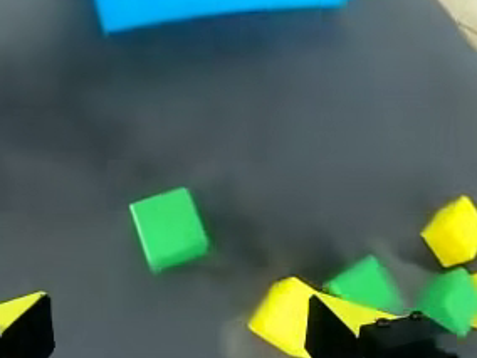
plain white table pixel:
not in the image
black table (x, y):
(15, 121)
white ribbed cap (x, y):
white ribbed cap not visible
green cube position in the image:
(167, 231)
